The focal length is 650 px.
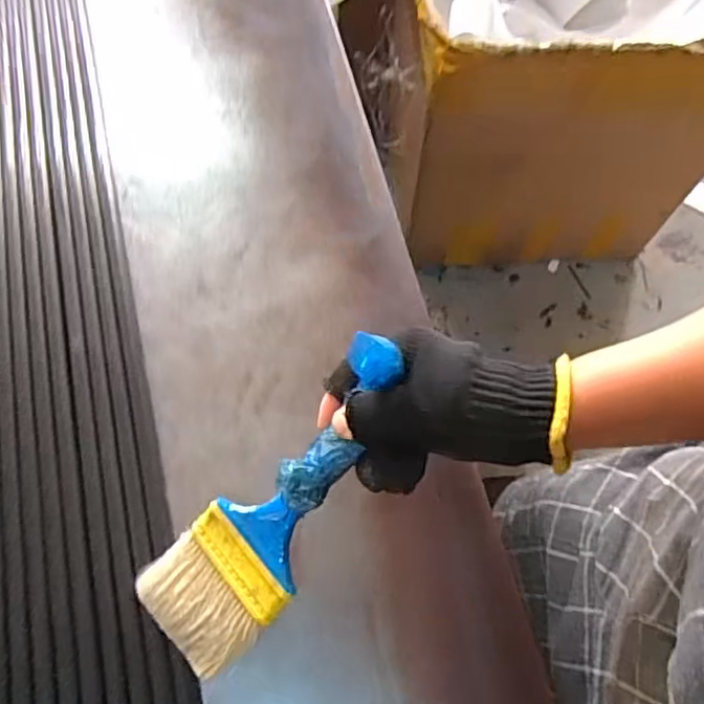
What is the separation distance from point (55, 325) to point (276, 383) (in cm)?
17.3

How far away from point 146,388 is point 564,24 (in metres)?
1.109

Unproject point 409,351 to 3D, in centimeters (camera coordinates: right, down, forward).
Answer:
(3.1, 0.0, 35.3)

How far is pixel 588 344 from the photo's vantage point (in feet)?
4.316

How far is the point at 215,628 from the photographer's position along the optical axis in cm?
37.3

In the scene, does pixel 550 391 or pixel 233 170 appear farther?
pixel 233 170

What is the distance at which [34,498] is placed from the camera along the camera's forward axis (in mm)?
439

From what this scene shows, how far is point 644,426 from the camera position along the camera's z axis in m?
0.347

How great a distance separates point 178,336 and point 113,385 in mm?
57

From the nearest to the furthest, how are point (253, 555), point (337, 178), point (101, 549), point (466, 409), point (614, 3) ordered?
point (466, 409), point (253, 555), point (101, 549), point (337, 178), point (614, 3)

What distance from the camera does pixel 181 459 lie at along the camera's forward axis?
439 millimetres

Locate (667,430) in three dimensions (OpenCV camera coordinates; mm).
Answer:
(168, 41, 346)

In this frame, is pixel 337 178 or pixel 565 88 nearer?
pixel 337 178

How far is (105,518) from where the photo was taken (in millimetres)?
440

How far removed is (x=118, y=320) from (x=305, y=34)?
0.313 m

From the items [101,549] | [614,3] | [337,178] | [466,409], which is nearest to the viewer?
[466,409]

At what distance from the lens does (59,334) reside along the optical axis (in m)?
0.479

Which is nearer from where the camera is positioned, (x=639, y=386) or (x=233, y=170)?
(x=639, y=386)

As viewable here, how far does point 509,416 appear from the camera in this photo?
32.9 cm

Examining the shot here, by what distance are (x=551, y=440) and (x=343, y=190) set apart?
0.283 metres

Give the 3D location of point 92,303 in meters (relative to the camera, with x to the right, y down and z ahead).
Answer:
(-0.194, -0.036, 0.488)

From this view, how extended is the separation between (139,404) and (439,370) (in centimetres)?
22.6

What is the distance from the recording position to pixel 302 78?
575mm
